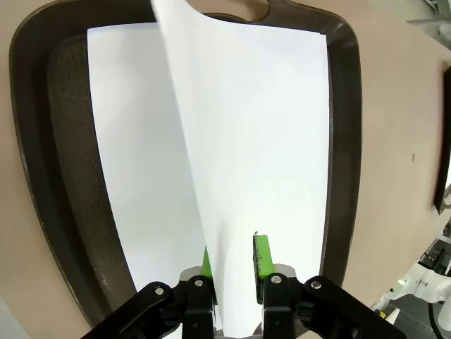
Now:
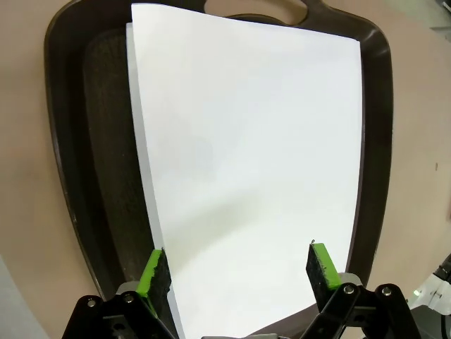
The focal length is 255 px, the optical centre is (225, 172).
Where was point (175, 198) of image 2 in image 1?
[139, 198]
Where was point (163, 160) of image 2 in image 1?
[125, 161]
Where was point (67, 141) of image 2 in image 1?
[34, 147]
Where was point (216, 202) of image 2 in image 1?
[180, 200]
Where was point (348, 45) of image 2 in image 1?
[314, 39]
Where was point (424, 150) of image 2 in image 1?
[399, 142]
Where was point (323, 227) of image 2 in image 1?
[293, 222]
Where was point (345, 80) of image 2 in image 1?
[310, 74]
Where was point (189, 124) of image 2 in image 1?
[150, 125]
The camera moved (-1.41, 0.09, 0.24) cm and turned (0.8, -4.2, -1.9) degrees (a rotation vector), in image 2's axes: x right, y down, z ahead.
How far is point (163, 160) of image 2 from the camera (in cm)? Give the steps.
In image 1: (125, 161)
Lens distortion: too large to triangulate
Estimated depth: about 16.8 cm
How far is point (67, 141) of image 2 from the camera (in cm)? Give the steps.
In image 1: (34, 147)
Lens distortion: too large to triangulate
Estimated depth: about 13.8 cm
